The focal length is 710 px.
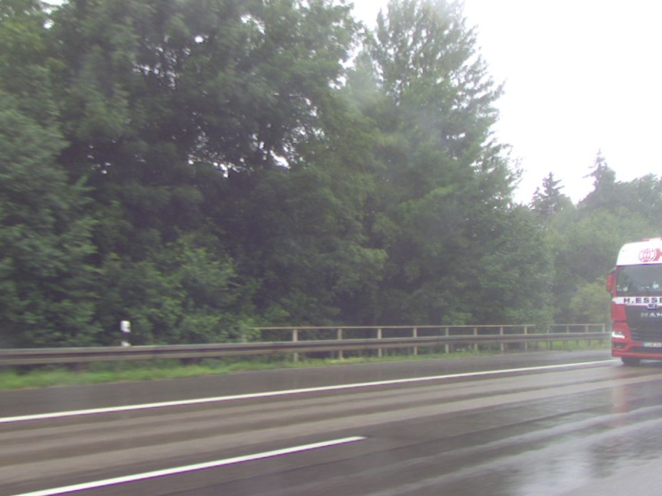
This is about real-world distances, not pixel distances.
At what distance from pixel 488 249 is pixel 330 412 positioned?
2538 cm

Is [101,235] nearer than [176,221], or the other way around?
[101,235]

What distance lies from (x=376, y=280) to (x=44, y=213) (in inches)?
801

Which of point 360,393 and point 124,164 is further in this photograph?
point 124,164

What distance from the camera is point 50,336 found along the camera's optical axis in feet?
57.1

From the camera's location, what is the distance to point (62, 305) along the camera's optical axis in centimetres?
1793

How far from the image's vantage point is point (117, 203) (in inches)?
835

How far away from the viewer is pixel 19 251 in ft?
52.5

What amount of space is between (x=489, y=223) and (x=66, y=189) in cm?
2115

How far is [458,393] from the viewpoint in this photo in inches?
524

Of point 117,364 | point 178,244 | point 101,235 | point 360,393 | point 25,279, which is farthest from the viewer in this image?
point 178,244

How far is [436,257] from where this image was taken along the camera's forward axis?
34.6 meters

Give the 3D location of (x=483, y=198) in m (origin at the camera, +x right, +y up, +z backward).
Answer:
(7.89, 2.46, -40.48)

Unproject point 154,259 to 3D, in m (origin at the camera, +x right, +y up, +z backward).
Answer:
(-5.47, -0.32, -21.72)

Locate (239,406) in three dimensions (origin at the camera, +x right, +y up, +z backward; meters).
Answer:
(-1.40, -2.36, -10.87)

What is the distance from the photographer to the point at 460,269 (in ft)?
114

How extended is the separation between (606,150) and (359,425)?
8238 centimetres

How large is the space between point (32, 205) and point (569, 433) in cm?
1420

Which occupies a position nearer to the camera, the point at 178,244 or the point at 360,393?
the point at 360,393

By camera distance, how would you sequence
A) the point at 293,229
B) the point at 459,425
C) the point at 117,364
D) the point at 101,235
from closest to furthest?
the point at 459,425 → the point at 117,364 → the point at 101,235 → the point at 293,229

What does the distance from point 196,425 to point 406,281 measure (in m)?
31.8

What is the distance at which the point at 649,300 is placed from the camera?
76.0 ft

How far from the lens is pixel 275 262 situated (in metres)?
26.0
